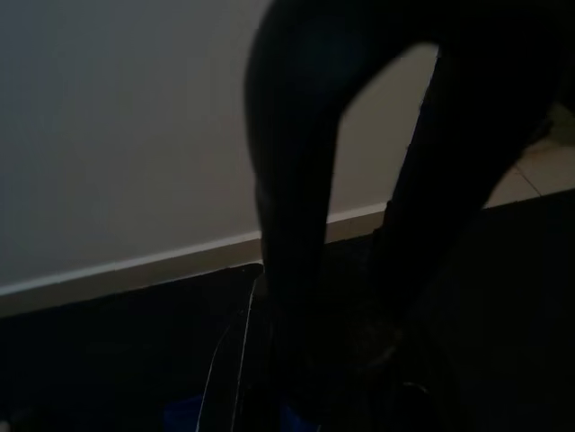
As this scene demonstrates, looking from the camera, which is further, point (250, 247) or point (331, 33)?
point (250, 247)

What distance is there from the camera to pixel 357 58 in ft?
0.161

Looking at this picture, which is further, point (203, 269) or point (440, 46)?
point (203, 269)

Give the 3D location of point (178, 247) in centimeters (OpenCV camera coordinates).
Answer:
(-24.6, 8.3, 81.2)

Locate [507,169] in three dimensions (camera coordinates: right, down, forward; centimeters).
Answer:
(3.4, -0.6, 5.7)

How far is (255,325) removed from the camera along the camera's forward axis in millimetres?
73

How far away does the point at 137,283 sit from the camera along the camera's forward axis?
0.854m

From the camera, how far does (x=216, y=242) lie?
0.820m

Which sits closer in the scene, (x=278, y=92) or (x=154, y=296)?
(x=278, y=92)

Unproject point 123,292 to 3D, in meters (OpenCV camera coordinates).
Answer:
(-0.388, 0.191, 0.852)

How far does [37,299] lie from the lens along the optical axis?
2.720 ft

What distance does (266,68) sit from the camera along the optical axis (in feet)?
0.231

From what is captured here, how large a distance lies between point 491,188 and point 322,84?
0.032m

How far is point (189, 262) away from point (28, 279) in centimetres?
35.0

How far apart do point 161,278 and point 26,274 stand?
0.914ft

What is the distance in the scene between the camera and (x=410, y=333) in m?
0.072

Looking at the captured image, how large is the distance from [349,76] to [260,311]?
0.165ft

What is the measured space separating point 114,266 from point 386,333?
0.857 m

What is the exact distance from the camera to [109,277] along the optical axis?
82.4 cm

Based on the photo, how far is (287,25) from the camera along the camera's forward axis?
0.051m
